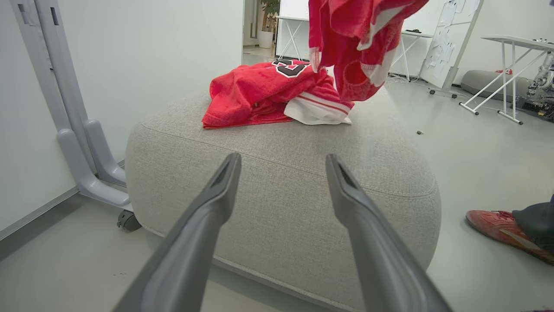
Find any seat and give the pixel. [389, 164]
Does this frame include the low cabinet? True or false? false
camera to the black-and-white number distance pls 33.9 centimetres
Estimate the distance that separates pixel [291, 207] and pixel [113, 43]. 64.9 centimetres
How far from the camera would you say the red jersey at [251, 92] is? 33.0 centimetres
